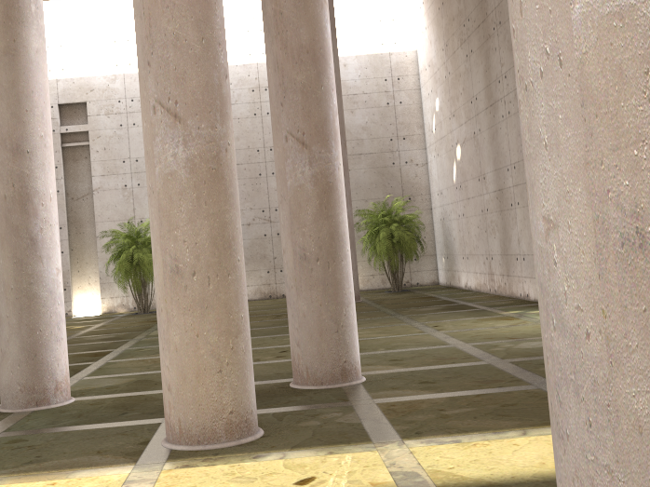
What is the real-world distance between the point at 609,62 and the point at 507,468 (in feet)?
11.0

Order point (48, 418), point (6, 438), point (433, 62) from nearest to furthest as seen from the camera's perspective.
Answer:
point (6, 438) < point (48, 418) < point (433, 62)

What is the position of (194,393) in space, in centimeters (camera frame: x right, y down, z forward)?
(-108, 124, 682)

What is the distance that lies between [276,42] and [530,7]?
656cm

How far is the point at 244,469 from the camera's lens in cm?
605

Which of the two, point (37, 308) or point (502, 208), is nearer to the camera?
point (37, 308)

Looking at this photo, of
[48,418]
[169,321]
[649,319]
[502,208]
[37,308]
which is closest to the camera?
[649,319]

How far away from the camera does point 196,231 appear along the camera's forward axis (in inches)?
269

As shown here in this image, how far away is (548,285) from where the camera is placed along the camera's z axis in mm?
3253

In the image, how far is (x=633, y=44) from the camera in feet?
9.70

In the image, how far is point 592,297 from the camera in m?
3.06

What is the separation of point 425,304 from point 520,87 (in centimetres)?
1748

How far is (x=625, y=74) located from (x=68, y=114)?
2748 cm

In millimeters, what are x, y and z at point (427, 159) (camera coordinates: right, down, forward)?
(3569, -2921, 28837)

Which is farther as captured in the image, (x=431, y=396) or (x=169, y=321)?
(x=431, y=396)

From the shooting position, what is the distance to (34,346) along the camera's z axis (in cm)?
939

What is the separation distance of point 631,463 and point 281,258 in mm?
25644

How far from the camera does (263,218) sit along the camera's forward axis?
28484 millimetres

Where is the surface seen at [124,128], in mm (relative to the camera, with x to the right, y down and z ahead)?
(-6958, -4001, 28192)

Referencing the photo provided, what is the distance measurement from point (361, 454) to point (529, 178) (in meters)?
3.47

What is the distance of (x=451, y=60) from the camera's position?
24.2 m

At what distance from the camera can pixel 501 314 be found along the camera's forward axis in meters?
16.3
